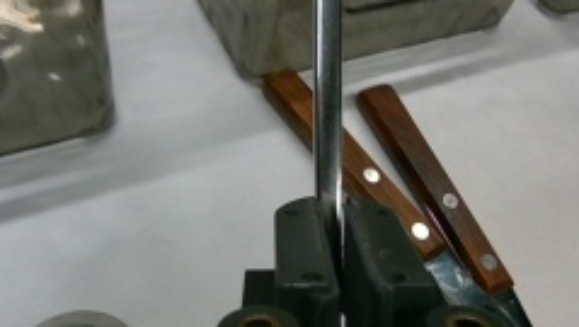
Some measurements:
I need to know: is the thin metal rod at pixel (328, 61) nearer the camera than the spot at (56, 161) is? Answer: yes
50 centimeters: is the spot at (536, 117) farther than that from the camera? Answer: no
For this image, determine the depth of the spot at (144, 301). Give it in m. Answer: Depth: 0.16 meters.
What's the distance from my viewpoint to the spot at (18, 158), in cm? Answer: Somewhere near 19 centimeters.
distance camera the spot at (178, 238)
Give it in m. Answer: Maybe 0.18 meters.
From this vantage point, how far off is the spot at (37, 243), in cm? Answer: The camera is 17 centimeters from the spot at (37, 243).
